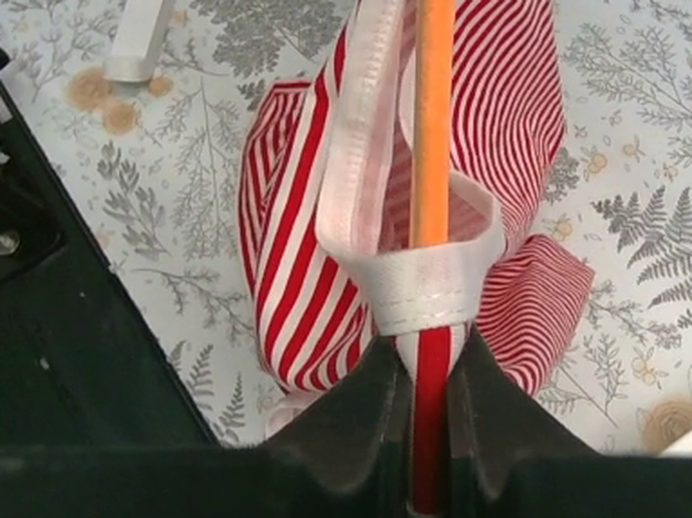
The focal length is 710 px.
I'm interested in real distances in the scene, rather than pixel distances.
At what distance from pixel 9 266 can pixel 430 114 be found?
1.624ft

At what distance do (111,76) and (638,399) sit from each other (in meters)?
0.447

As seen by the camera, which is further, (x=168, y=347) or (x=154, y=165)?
(x=154, y=165)

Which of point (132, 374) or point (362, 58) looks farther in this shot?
point (132, 374)

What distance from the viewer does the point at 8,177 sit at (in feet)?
1.838

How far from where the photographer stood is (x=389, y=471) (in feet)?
0.226

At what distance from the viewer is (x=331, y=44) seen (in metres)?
0.568

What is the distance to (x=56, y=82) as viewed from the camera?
0.598 metres

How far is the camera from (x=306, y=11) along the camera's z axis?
1.915 feet

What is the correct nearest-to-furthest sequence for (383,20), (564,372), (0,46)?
(383,20), (564,372), (0,46)

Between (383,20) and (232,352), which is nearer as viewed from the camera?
(383,20)

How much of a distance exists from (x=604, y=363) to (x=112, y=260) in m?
0.349

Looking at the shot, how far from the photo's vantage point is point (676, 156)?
0.487m

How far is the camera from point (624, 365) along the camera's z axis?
1.454ft

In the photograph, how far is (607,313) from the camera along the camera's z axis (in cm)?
45.6

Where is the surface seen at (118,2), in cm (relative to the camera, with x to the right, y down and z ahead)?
(-19.0, -21.7, 61.8)

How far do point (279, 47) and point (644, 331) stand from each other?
1.161 ft

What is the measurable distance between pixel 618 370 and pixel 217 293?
0.906 feet

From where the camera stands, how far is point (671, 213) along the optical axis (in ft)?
1.550

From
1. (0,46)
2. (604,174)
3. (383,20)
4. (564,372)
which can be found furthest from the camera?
(0,46)

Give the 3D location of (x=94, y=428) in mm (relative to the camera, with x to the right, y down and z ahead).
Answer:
(-162, 110, 490)

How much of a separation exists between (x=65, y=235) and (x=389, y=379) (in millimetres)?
492

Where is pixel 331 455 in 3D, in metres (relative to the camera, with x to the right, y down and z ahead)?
(-0.001, 0.021, 0.077)
